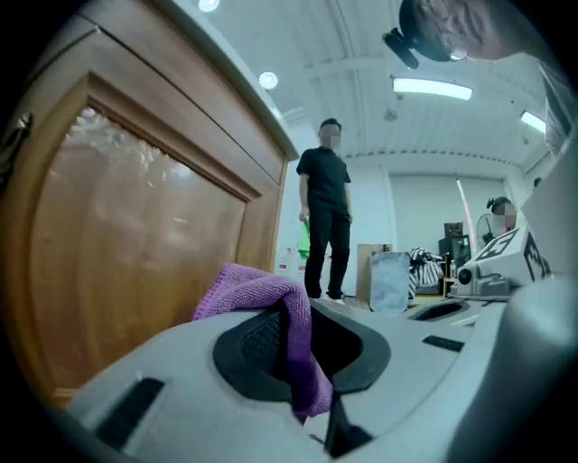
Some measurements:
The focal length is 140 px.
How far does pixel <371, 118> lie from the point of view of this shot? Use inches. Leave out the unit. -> 68
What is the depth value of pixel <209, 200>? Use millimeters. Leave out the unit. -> 113
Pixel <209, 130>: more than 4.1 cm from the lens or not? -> Yes.
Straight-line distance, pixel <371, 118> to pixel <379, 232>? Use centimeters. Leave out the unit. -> 199
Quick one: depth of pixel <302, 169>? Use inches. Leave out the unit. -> 43
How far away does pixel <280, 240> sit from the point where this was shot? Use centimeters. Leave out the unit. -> 303
